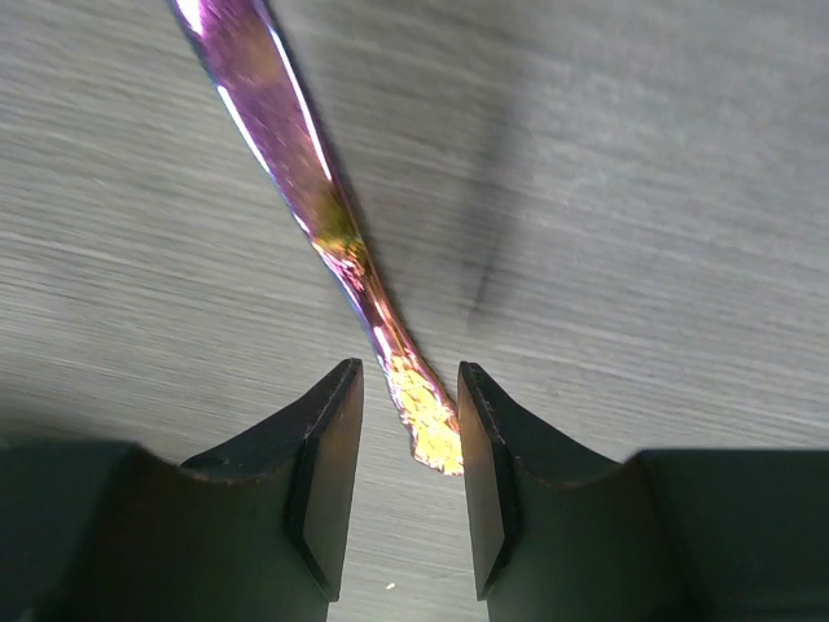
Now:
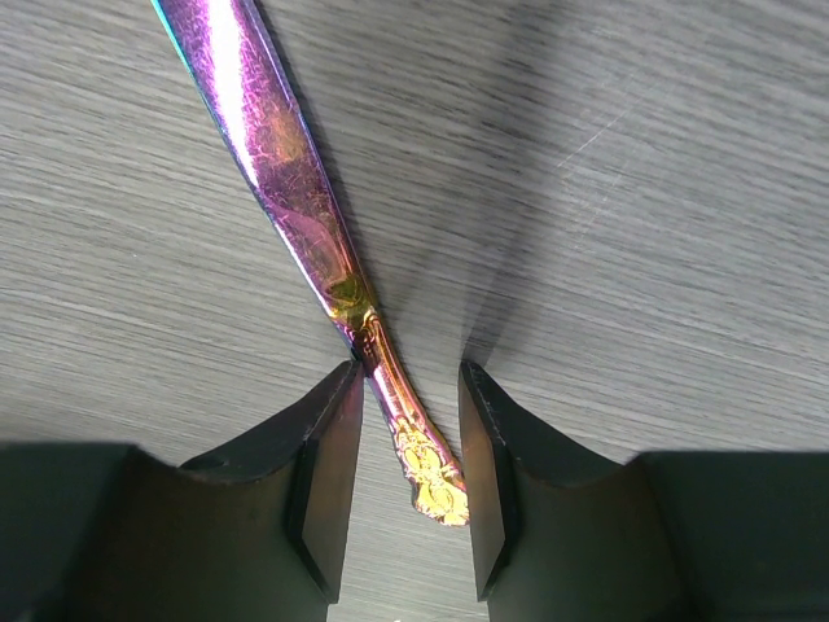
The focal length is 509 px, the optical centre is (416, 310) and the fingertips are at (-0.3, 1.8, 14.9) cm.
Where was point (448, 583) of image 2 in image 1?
[440, 539]
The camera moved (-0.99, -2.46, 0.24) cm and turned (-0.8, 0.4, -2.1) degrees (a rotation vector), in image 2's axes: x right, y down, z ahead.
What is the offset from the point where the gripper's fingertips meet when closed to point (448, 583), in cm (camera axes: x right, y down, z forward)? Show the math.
In image 1: (440, 539)
Lens distortion: small
Without the rotation = (440, 539) rotated by (0.8, -0.4, 2.1) degrees = (428, 531)
Shift in y = 531 - 583 = -52 px
Pixels from centre = 531 - 310 = 221 px
Depth = (focal length · move down - pixels from centre · move ahead) / shift = (509 · (-2.46) - 221 · 0.24) / (-52) = (-1252.14 - 53.04) / (-52) = -1305.18 / (-52) = 25.1 cm
Right of the camera ≈ 1.6 cm
Down from the camera ≈ 13.7 cm
From the fingertips = (right, down, depth) - fingertips = (1.6, 13.7, 25.1) - (-0.3, 1.8, 14.9) = (1.9, 11.9, 10.2) cm
Between the fingers? no
